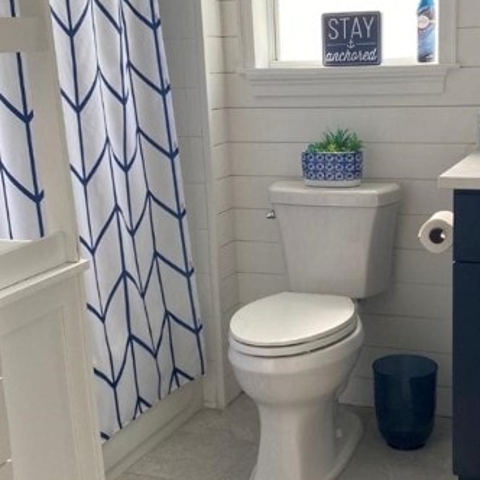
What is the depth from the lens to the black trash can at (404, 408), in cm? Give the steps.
Opposite edges: (404, 353), (404, 450)
Actual size across the view: about 30.3 cm
Size in the image = 450 - 353 = 97 px
Focal length: about 840 px
Distance = focal length * actual size / size in the image = 840 * 30.3 / 97 = 262.4 cm
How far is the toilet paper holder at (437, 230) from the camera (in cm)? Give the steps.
Opposite edges: (437, 211), (437, 254)
Actual size across the view: about 11.1 cm
Size in the image = 254 - 211 = 43 px
Distance = focal length * actual size / size in the image = 840 * 11.1 / 43 = 216.8 cm
